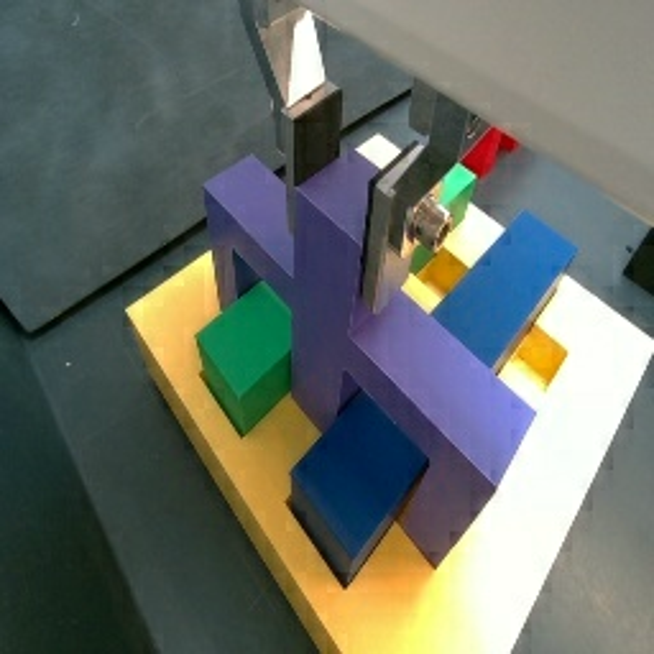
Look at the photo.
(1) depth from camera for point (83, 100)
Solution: about 29.7 centimetres
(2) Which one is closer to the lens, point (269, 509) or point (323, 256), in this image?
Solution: point (323, 256)
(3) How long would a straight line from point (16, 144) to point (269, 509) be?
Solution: about 26.4 centimetres
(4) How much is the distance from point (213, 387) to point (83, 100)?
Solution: about 21.4 centimetres
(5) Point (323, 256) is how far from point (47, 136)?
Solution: about 26.0 centimetres
